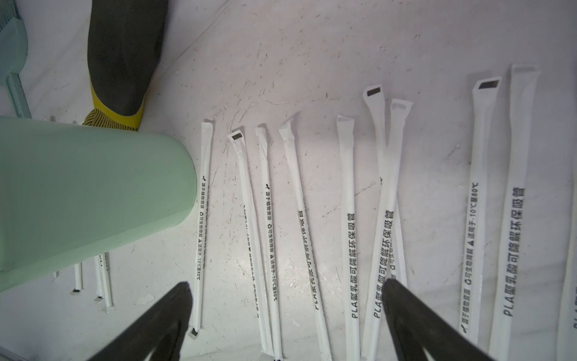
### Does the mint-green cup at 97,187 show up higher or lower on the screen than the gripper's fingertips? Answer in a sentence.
The mint-green cup at 97,187 is higher in the image.

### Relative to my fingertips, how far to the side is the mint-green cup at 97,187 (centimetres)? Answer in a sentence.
The lateral move that lines the hand up with the mint-green cup at 97,187 is 13.0 centimetres to the left.

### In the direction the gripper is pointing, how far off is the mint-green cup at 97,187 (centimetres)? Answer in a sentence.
The axial distance from the jaws to the mint-green cup at 97,187 is 5.7 centimetres.

